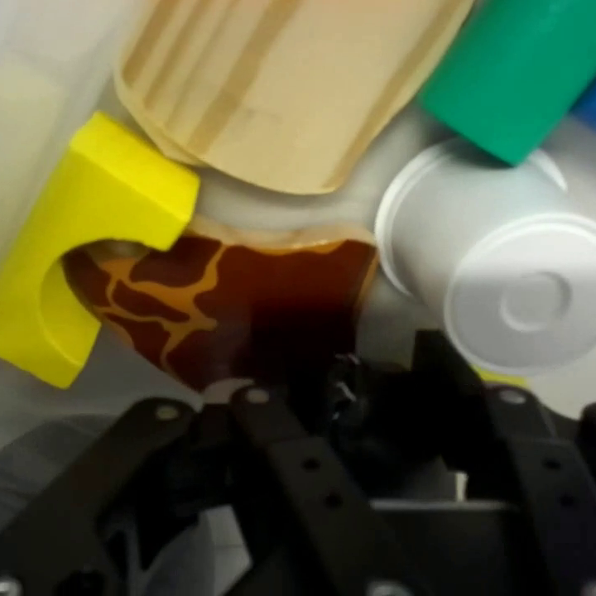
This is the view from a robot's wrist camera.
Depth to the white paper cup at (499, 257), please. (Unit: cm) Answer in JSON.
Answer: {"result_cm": 12.8}
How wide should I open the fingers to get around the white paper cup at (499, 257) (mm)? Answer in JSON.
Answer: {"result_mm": 39}
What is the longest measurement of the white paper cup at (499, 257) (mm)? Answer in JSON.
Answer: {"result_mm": 61}
